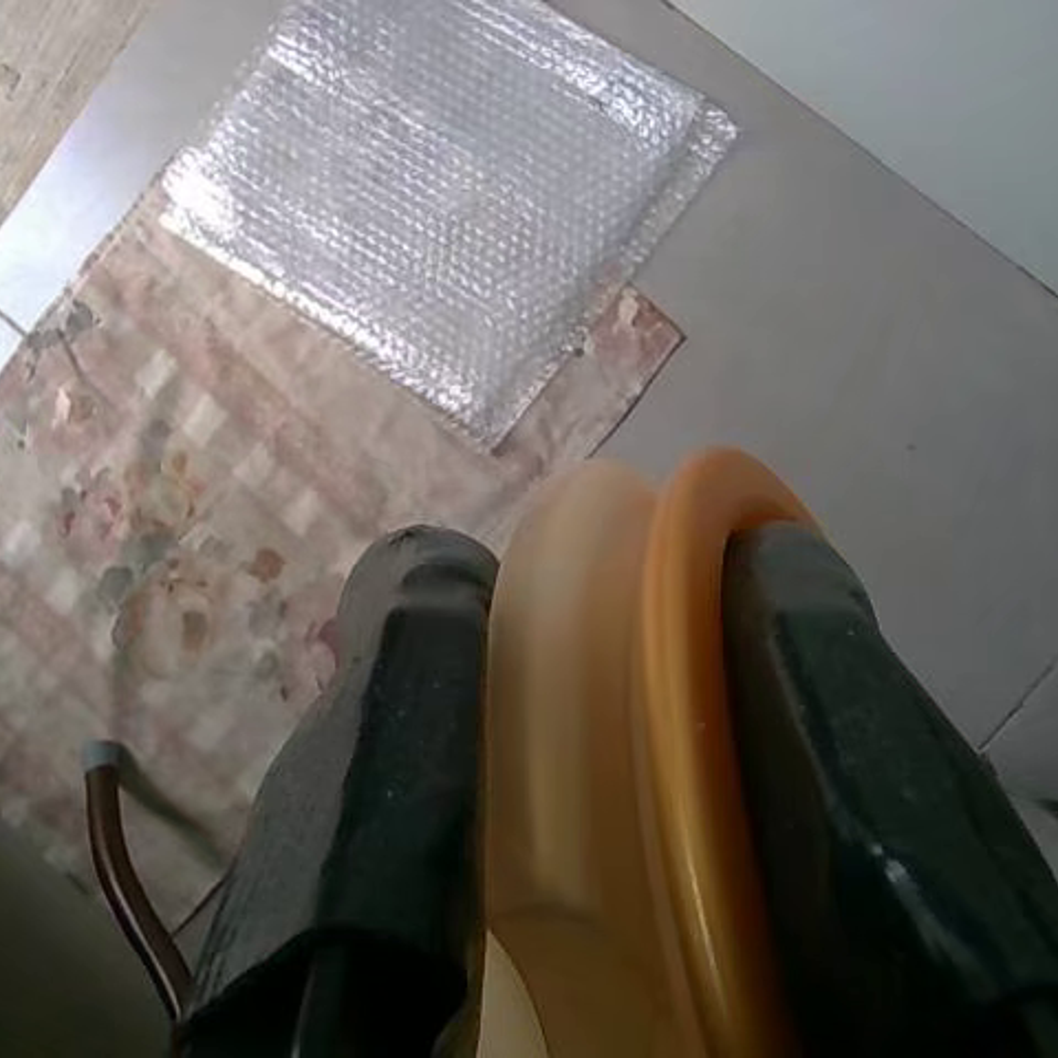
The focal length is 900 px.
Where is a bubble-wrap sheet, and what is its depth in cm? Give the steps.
Position in the image: (452, 201)
Edge pixels: (265, 45), (609, 284)
Size in pixels = √((609 − 265)² + (284 − 45)²) = 419 px
Real size ≈ 31.8 cm
Depth = focal length × real size / size in pixels = 900 × 31.8 / 419 = 68.3 cm
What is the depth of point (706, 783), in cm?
6.6
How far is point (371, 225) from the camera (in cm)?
66.1
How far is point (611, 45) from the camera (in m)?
0.64
